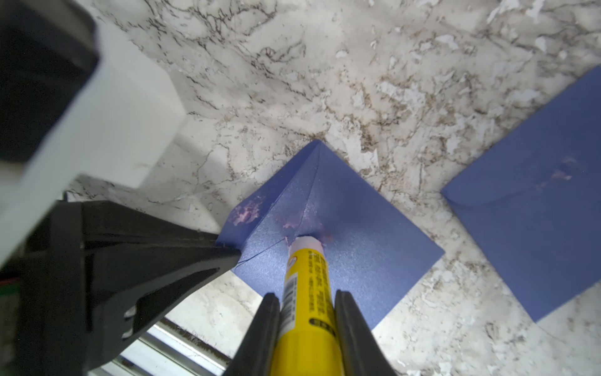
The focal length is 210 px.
I want to know how far the glue stick at pixel (305,270) is from the camera.
A. 28 centimeters
B. 5 centimeters
C. 9 centimeters
D. 16 centimeters
C
How far is point (181,247) from where the picture was taken?
A. 24 centimeters
B. 11 centimeters
B
Can you measure the blue envelope at pixel (363,248) to point (181,247)?
A. 16 centimeters
B. 11 centimeters
C. 22 centimeters
B
Depth reading at the blue envelope at pixel (363,248)?
A. 23 centimeters
B. 14 centimeters
B
How far does point (74,132) lie from the point of view of this shot?
A. 2 centimeters
B. 5 centimeters
B
Distance of point (305,130) from the lens?
A. 9 centimeters
B. 25 centimeters
C. 15 centimeters
C
From the camera, how far is point (479,91)?
A. 13 centimeters
B. 8 centimeters
A
I'm checking: point (341,267) further than 20 centimeters from the camera?
A. Yes
B. No
B
